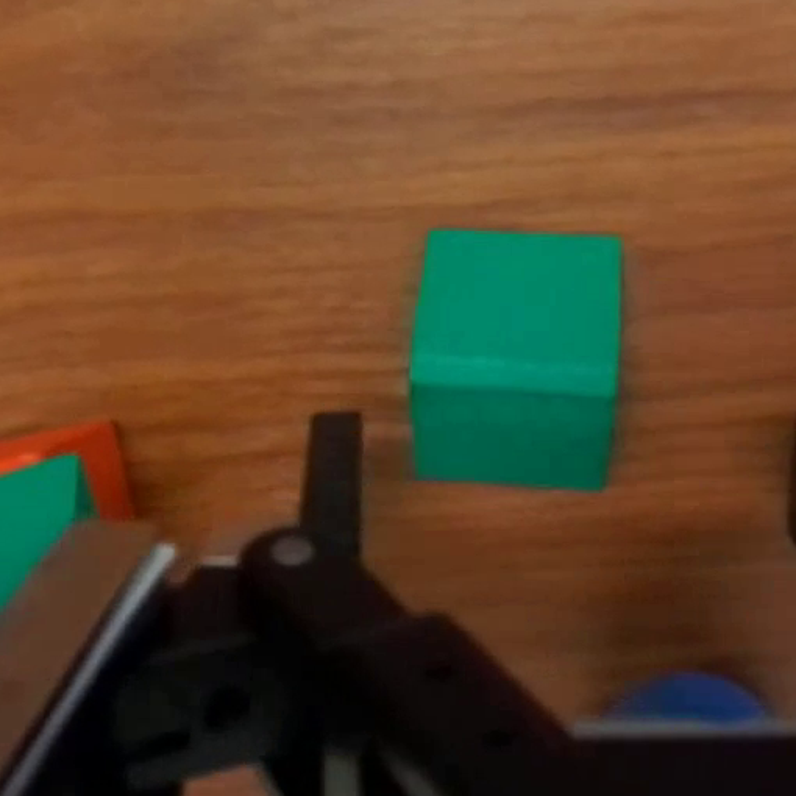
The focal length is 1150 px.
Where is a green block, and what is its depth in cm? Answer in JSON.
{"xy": [514, 369], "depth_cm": 17.1}
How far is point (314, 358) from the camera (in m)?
0.201
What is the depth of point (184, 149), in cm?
19.9
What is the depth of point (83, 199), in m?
0.203
